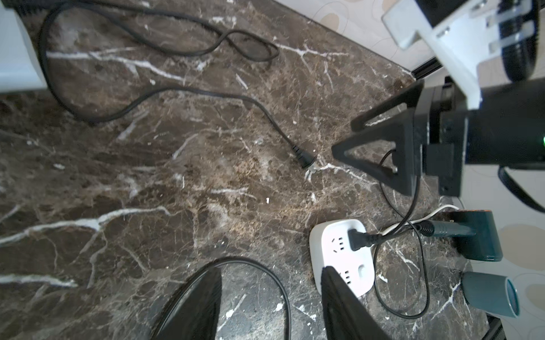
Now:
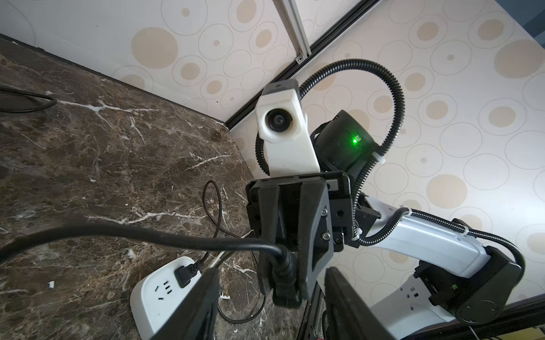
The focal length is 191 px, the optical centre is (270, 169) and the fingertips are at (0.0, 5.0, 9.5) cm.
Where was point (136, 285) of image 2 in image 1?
[314, 227]
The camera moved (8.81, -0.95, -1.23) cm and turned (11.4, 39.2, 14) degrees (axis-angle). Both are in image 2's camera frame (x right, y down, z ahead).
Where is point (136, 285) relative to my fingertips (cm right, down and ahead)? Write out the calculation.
Same point in image 1: (314, 227)
Lens distortion: small
Without the rotation = (314, 227) rotated by (-11.4, -39.2, -14) degrees = (196, 281)
Shift in x = 196 − 136 = 60 px
Pixels from centre = 196 − 270 = -74 px
Depth = (focal length × move right − pixels from centre × move ahead) / shift = (191 × 8.81 − (-74) × (-1.23)) / 60 = (1682.71 − 91.02) / 60 = 1591.69 / 60 = 26.5 cm
Right of the camera ≈ -18.7 cm
Down from the camera ≈ 15.1 cm
Offset = (right, down, depth) − fingertips = (-18.7, 15.1, 26.5) − (0.0, 5.0, 9.5) = (-18.7, 10.1, 17.0) cm
Would closing now pinch that exact spot? no
